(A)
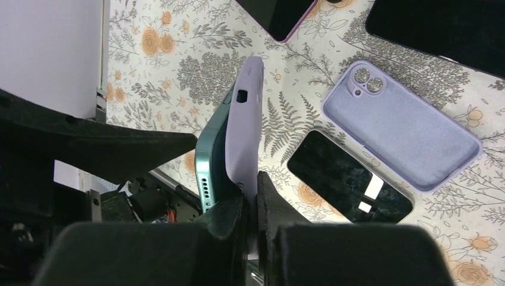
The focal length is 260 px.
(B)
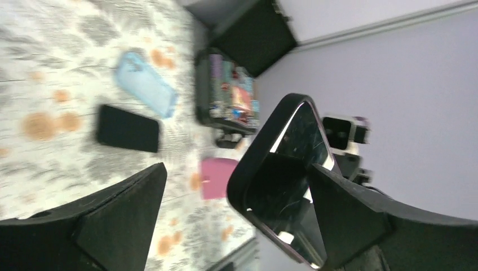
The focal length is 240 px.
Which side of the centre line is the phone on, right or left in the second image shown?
Left.

